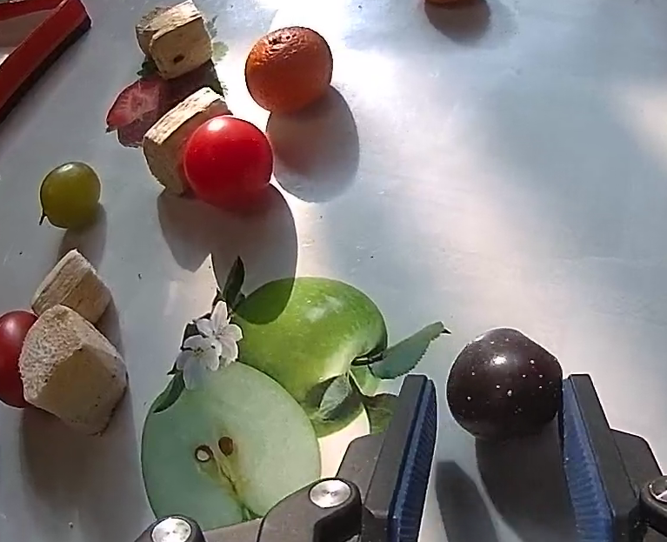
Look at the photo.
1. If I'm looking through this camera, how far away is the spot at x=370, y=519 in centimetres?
7.8 cm.
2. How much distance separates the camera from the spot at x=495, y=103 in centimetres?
18.7 cm.
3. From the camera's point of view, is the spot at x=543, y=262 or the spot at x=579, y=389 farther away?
The spot at x=543, y=262.
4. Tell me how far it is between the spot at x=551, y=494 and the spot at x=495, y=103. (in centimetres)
13.9 cm.
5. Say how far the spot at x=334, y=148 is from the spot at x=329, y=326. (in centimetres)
7.2 cm.
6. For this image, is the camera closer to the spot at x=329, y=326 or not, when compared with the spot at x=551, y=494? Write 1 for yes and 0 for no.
0
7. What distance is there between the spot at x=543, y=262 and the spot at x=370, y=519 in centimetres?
10.0 cm.
